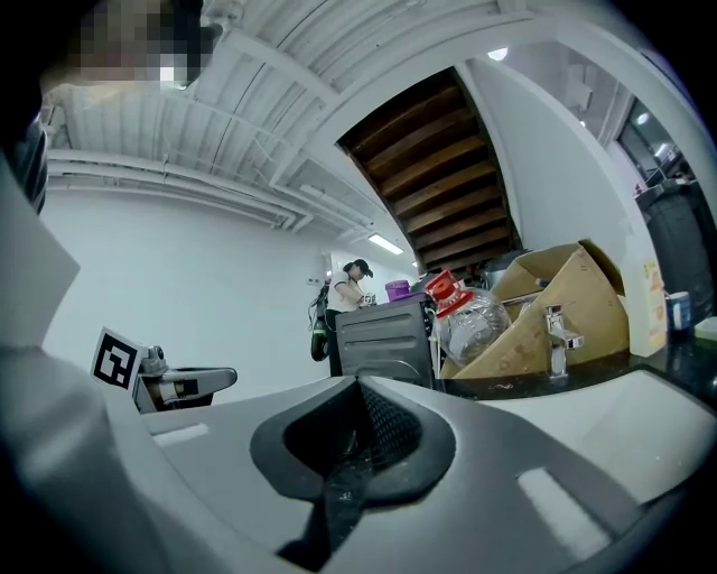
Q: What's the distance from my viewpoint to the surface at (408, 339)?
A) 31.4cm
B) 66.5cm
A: B) 66.5cm
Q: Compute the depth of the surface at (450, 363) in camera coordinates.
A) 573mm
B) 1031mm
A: A) 573mm
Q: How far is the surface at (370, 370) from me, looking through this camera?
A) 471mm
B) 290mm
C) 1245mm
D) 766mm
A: D) 766mm
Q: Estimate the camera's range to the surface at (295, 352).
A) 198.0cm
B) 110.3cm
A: A) 198.0cm
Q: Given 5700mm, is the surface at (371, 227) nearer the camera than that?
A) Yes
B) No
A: A) Yes
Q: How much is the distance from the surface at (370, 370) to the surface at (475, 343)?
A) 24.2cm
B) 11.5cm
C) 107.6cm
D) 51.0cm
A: D) 51.0cm
